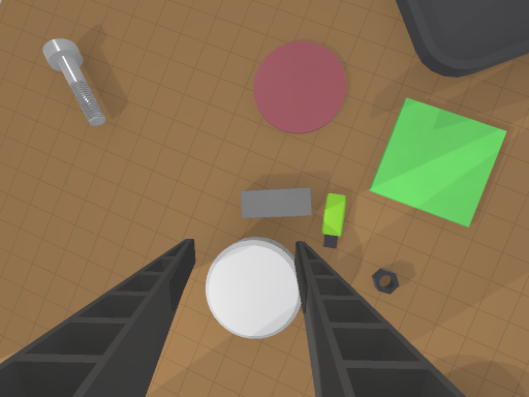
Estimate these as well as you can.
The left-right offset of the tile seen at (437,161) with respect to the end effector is 17 cm right.
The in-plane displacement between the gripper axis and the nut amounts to 13 cm right and 8 cm down.
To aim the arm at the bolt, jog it 18 cm left and 12 cm up.
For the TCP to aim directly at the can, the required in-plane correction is 0 cm right and 7 cm down.
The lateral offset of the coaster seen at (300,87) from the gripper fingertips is 4 cm right.
